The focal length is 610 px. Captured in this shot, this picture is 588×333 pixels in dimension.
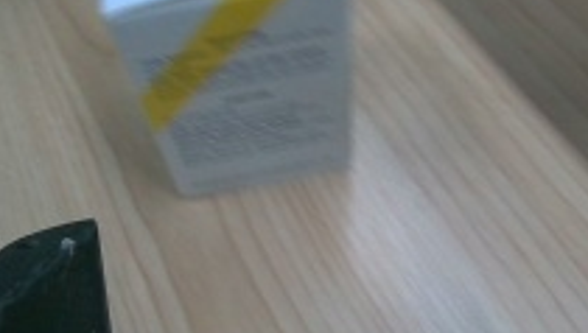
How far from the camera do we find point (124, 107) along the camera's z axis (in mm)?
182

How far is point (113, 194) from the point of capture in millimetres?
165

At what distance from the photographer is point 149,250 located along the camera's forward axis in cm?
15.5

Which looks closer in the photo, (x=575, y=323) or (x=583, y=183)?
(x=575, y=323)

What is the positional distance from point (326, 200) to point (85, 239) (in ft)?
0.274

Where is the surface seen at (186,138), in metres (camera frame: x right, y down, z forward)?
(-0.025, -0.006, 0.144)

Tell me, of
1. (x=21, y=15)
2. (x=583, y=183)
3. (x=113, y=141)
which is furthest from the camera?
(x=21, y=15)

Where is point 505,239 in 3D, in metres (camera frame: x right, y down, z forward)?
(0.053, 0.018, 0.147)

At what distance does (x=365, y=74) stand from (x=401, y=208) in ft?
0.155

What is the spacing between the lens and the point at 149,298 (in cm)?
14.7

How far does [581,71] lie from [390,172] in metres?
0.067

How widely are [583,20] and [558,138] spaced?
0.048 meters

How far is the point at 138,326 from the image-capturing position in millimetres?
143

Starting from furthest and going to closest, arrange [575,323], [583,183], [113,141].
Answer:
[113,141], [583,183], [575,323]

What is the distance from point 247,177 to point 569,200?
83 millimetres

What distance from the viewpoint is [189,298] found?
0.146m

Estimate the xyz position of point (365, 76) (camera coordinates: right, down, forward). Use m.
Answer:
(0.021, -0.026, 0.180)

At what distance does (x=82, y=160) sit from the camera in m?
0.172

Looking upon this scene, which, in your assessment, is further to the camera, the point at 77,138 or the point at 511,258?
the point at 77,138

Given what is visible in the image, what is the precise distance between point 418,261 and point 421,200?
18 millimetres

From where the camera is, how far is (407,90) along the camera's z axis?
176 millimetres

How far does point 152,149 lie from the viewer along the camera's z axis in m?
0.172

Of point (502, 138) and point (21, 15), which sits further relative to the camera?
point (21, 15)
